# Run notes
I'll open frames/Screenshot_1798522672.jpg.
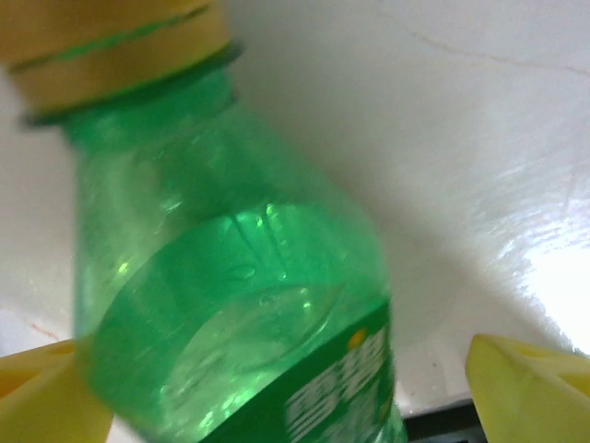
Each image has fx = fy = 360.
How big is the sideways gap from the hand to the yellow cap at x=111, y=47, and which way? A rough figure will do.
Around 38 mm to the left.
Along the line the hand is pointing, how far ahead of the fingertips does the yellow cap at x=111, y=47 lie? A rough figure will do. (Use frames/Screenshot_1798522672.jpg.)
Close to 12 mm.
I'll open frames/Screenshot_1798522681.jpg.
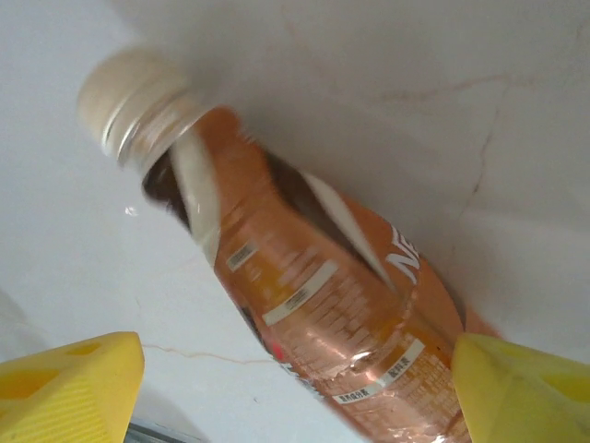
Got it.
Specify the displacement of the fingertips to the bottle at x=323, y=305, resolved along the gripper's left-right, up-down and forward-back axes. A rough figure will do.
Travel 6 mm to the right, 11 mm up and 5 mm forward.
